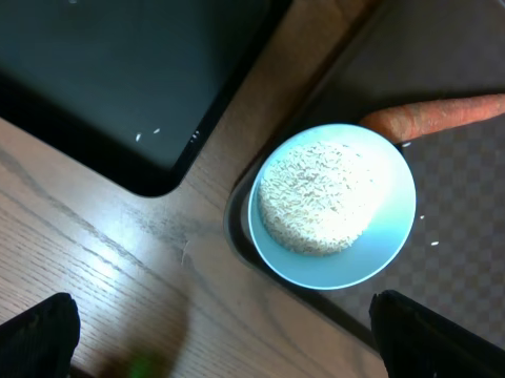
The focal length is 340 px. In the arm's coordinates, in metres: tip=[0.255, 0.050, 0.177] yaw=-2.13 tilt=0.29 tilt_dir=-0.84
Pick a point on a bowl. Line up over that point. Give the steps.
Bowl: at (338, 271)
Where the gripper would land: (202, 189)
Error right in the picture: about 0.104 m
Error up in the picture: about -0.057 m
Picture right, in the arm's axes = (cos(yaw), sin(yaw)) = (cos(-2.13), sin(-2.13)) = (-0.531, -0.848)
Picture up, in the arm's axes = (-sin(yaw), cos(yaw)) = (0.848, -0.531)
Move = error right * picture right + error up * picture up = 0.104 * (-0.531, -0.848) + (-0.057) * (0.848, -0.531) = (-0.104, -0.058) m
Target = tip + move = (0.255, 0.050) + (-0.104, -0.058) = (0.151, -0.008) m
Distance to move = sqrt((-0.104)^2 + (-0.058)^2) = 0.119 m
Lined up to begin with (within 0.02 m)? 0.119 >= 0.02, so no
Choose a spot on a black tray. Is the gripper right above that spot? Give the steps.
Black tray: at (97, 71)
Where the gripper would land: (202, 189)
Error right in the picture: about -0.079 m
Error up in the picture: about 0.091 m
Picture right, in the arm's axes = (cos(yaw), sin(yaw)) = (cos(-2.13), sin(-2.13)) = (-0.531, -0.848)
Picture up, in the arm's axes = (-sin(yaw), cos(yaw)) = (0.848, -0.531)
Move = error right * picture right + error up * picture up = -0.079 * (-0.531, -0.848) + 0.091 * (0.848, -0.531) = (0.119, 0.019) m
Target = tip + move = (0.255, 0.050) + (0.119, 0.019) = (0.374, 0.069) m
Distance to move = sqrt(0.119^2 + 0.019^2) = 0.121 m
Lined up (within 0.02 m)? 0.121 >= 0.02, so no
